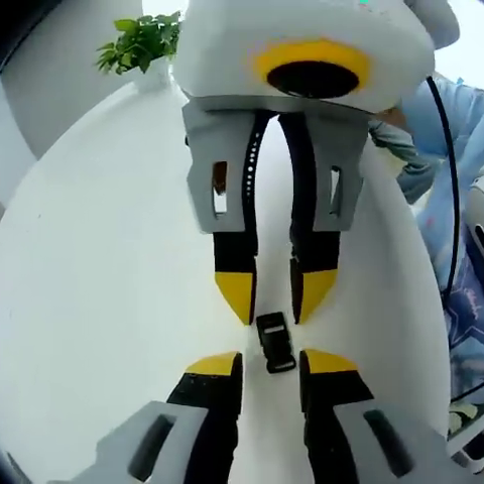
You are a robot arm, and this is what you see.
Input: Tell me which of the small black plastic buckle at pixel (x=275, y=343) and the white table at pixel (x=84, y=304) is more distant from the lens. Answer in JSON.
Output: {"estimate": "white table"}
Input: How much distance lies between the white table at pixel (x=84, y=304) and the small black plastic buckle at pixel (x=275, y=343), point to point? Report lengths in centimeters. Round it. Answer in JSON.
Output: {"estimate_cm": 19}
